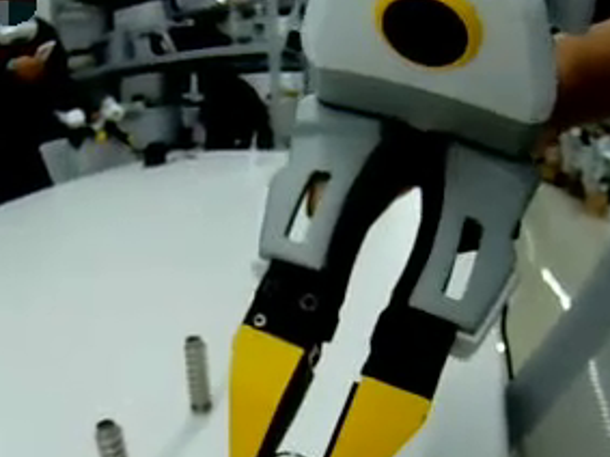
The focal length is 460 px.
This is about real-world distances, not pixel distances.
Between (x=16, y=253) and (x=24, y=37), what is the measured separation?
104.4 centimetres

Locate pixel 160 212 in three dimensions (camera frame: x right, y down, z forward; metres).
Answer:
(-0.274, -0.037, 0.852)

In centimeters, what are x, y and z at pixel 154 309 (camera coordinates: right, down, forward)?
(-15.7, 8.2, 45.3)

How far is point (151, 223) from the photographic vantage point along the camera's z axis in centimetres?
77.7

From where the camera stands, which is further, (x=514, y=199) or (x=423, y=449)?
(x=423, y=449)

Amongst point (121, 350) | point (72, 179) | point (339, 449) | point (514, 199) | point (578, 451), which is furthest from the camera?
point (72, 179)

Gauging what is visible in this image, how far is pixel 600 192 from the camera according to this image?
13.741ft

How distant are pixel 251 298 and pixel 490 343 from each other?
0.828 feet

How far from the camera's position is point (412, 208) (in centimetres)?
90.2

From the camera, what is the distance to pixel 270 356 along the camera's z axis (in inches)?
4.74

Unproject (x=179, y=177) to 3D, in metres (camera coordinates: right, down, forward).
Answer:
(-0.339, -0.148, 1.236)

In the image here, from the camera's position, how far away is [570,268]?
2.73 meters

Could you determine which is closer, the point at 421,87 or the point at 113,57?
the point at 421,87

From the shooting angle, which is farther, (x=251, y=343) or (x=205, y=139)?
(x=205, y=139)

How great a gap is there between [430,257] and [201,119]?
7.295 feet

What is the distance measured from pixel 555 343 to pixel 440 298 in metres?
0.26

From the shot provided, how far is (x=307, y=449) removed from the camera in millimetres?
266

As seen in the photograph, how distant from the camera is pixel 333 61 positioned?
0.13m

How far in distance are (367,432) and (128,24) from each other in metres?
3.49

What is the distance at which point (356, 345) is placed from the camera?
39.4 centimetres

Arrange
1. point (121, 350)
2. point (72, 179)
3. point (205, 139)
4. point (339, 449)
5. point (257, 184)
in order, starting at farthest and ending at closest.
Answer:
point (205, 139) > point (72, 179) > point (257, 184) > point (121, 350) > point (339, 449)

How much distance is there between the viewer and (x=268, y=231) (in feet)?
0.46

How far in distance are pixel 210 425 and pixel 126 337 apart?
15.7 centimetres
